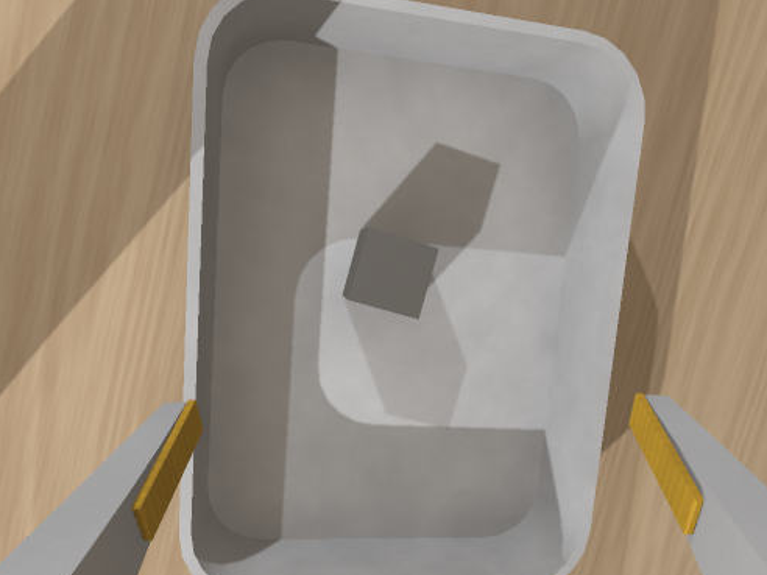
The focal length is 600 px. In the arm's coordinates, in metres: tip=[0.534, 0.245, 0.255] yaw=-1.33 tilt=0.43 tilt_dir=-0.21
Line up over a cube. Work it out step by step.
Cube: pixel (390, 273)
Where the gripper would land: (333, 307)
Error right in the picture ≈ 0.028 m
Error up in the picture ≈ 0.020 m
Picture right, in the arm's axes = (cos(yaw), sin(yaw)) = (cos(-1.33), sin(-1.33)) = (0.238, -0.971)
Picture up, in the arm's axes = (-sin(yaw), cos(yaw)) = (0.971, 0.238)
Move = error right × picture right + error up × picture up = 0.028 × (0.238, -0.971) + 0.020 × (0.971, 0.238) = (0.026, -0.022) m
Goal = tip + move = (0.534, 0.245) + (0.026, -0.022) = (0.560, 0.223) m
Length of the move = √(0.026² + (-0.022)²) = 0.034 m
Lined up before the move (within 0.02 m)? 0.034 ≥ 0.02, so no
